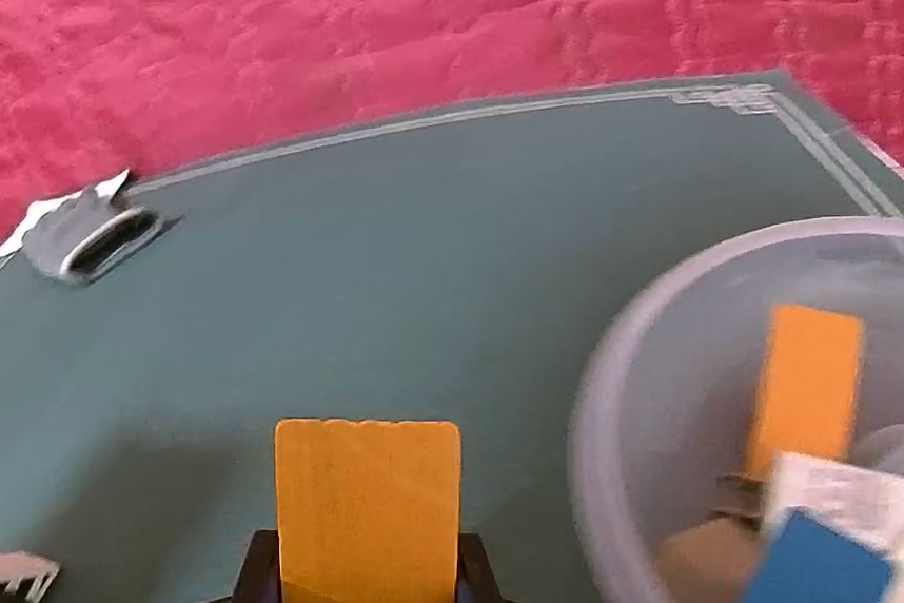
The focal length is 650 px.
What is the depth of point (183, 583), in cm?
20.8
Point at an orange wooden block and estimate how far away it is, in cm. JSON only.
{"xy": [369, 497], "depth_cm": 10.2}
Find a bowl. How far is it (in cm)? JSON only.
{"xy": [667, 377], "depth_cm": 19.2}
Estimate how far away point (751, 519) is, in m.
0.147
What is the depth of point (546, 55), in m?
0.492
